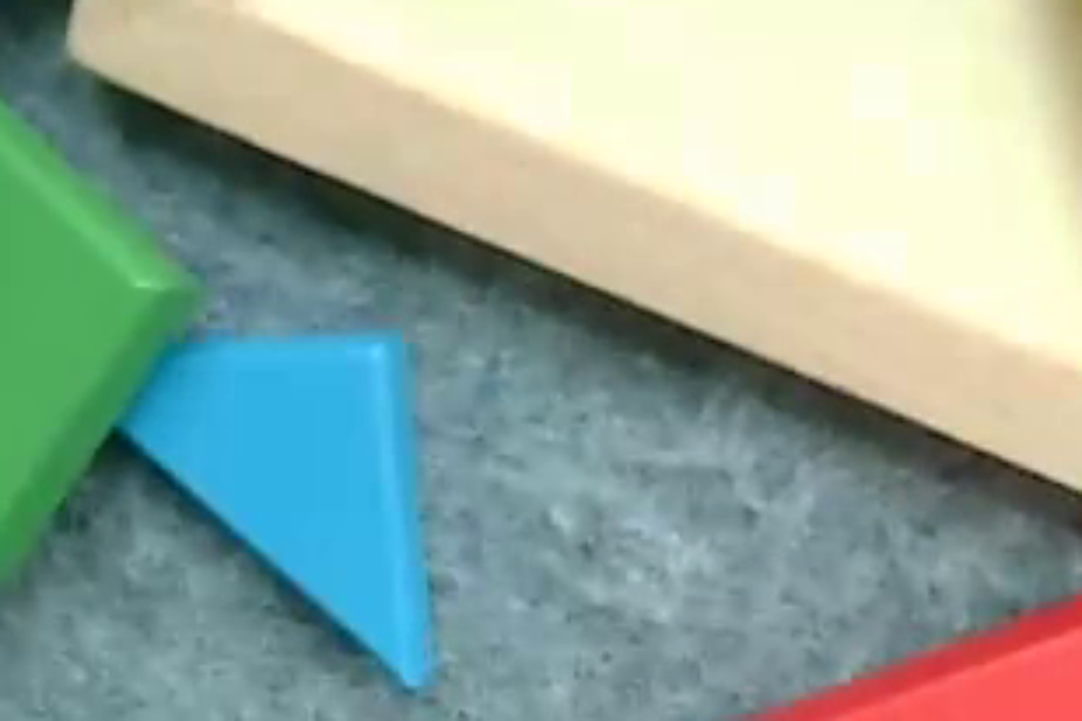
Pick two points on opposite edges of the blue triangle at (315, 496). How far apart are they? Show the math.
Real span ≈ 2.1 cm
Endpoints: (264, 554), (408, 392)
Span in the image = sqrt((408 - 264)^2 + (554 - 392)^2) = 217 px
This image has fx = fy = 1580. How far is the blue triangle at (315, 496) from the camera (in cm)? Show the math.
Distance from the camera = focal length * real span / span in the image = 1580 * 2.1 / 217 = 15.3 cm
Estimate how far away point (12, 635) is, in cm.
16.4
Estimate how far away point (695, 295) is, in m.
0.142
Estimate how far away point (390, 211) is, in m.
0.150
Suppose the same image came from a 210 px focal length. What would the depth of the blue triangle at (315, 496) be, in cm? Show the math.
Distance from the camera = focal length * real span / span in the image = 210 * 2.1 / 217 = 2.0 cm
